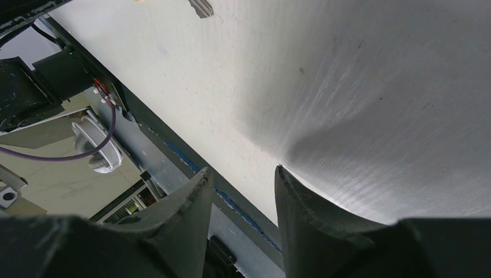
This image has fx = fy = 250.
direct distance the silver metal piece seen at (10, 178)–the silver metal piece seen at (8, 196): 56 millimeters
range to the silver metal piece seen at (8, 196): 724 millimeters
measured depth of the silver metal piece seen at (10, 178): 712 millimeters
